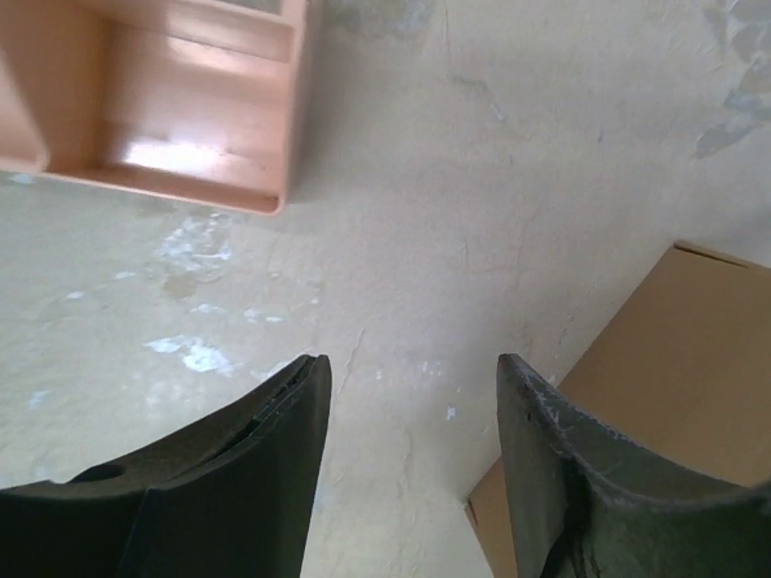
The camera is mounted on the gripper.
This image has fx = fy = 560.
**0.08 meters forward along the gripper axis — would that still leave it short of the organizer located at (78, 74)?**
yes

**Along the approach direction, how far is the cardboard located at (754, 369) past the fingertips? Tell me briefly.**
0.028 meters along the approach axis.

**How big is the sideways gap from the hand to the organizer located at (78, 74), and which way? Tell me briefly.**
Just about 0.126 meters left.

